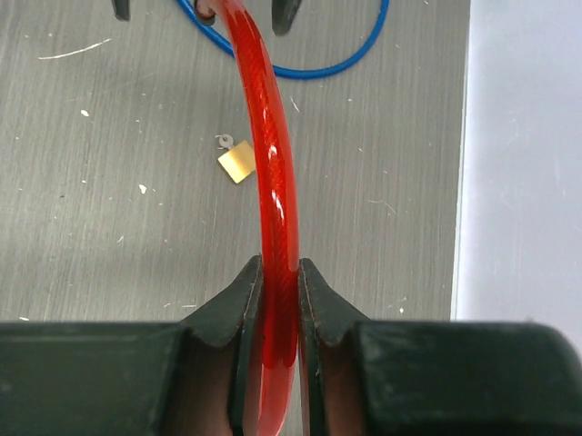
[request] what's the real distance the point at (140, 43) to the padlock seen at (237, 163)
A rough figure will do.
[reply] roughly 19 cm
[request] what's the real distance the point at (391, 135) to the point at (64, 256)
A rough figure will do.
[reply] roughly 49 cm
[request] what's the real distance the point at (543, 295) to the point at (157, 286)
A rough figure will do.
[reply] roughly 53 cm
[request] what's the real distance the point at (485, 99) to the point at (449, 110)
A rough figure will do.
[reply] roughly 7 cm
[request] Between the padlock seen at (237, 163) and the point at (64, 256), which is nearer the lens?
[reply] The point at (64, 256) is nearer the lens.
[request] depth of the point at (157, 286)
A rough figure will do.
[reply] That's 43 cm.
